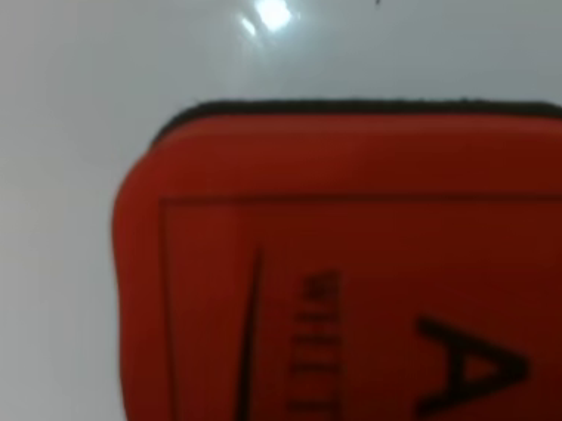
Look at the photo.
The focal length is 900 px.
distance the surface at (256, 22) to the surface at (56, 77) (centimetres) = 4.8
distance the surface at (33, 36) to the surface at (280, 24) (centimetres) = 5.7
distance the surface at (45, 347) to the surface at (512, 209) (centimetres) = 15.9
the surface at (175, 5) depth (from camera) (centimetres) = 21.5
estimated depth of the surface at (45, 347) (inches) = 8.7
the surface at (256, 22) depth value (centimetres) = 21.4
